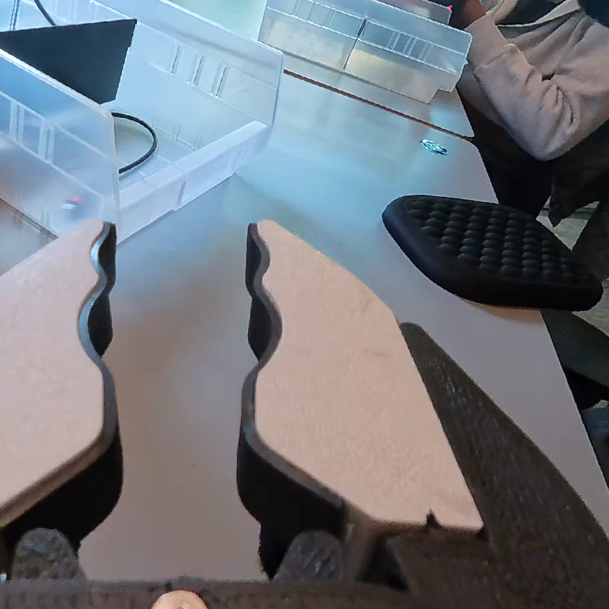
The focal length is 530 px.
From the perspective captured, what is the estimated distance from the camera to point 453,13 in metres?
0.956

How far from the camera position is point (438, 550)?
0.222 feet

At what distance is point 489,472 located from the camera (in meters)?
0.078

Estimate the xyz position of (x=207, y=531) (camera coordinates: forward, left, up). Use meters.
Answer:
(0.221, 0.042, -0.092)

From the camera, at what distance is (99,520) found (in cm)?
7.4

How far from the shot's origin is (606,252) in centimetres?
117.6

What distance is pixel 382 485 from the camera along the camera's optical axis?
73mm

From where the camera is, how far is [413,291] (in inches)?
16.46

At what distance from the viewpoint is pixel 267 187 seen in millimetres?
453

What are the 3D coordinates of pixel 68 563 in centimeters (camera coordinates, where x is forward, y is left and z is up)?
(5.6, 2.6, -2.8)

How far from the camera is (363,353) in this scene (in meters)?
0.092

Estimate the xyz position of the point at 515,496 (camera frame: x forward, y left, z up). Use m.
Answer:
(0.076, -0.024, -0.023)
